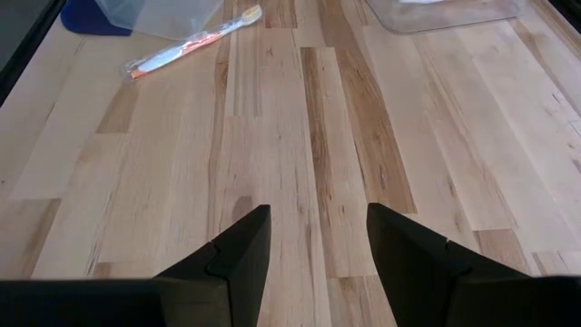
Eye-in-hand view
Operator: How much left-right adjustment before the fingers are lined up with the toothbrush @ column 204, row 37, in centimeters?
Robot: 12.6 cm left.
Operator: Give the along-axis distance from the fingertip plane to the toothbrush @ column 204, row 37. [centimeters]
Robot: 29.9 cm.
Operator: As viewed from the wrist camera, by how much is the toothbrush @ column 204, row 37 above or below the gripper's line, in centimeters?
Robot: 7.4 cm up.
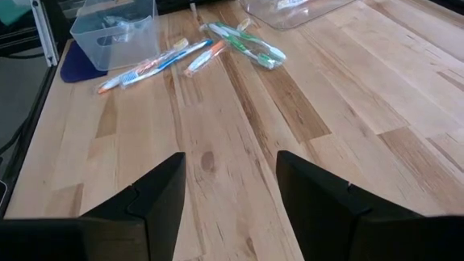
Operator: How much left-right adjustment before the fingers are lined up with the toothbrush @ column 135, row 77, in centimeters?
Robot: 14.3 cm left.
Operator: Give the along-axis distance from the fingertip plane to the toothbrush @ column 135, row 77. [centimeters]
Robot: 34.6 cm.
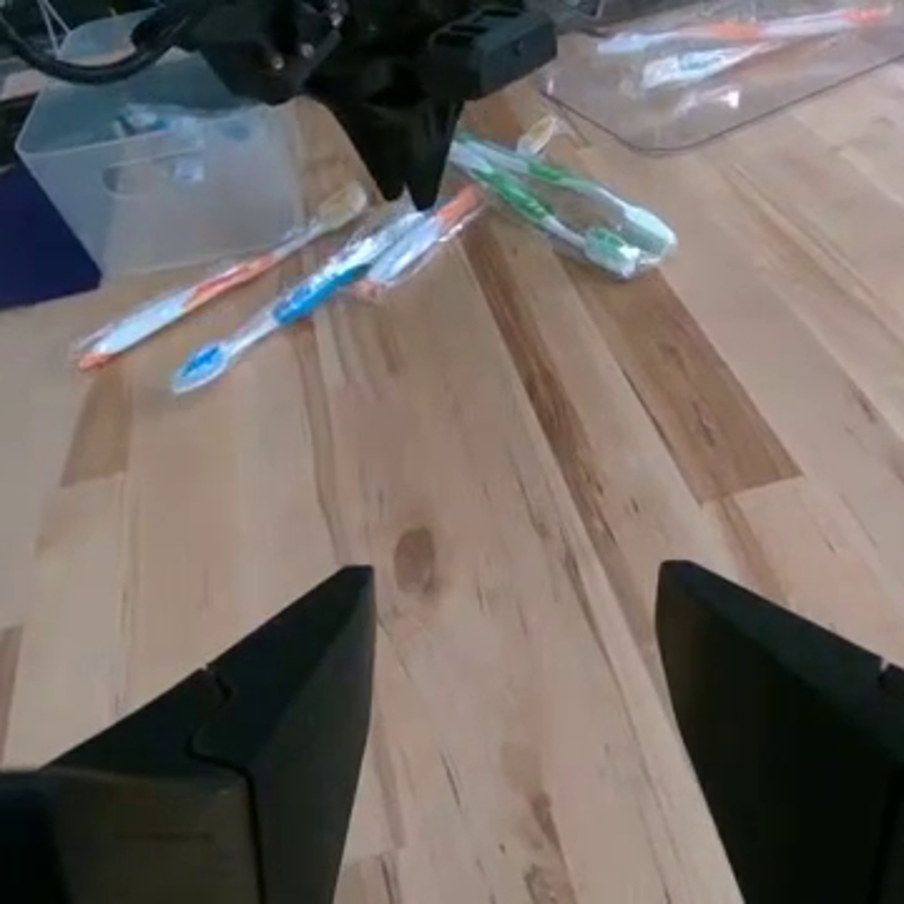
Operator: How much left-right adjustment before the fingers are lined up with the toothbrush @ column 350, row 262, in centimeters?
Robot: 6.8 cm left.
Operator: Give the along-axis distance from the fingertip plane to the toothbrush @ column 350, row 262. [centimeters]
Robot: 35.2 cm.
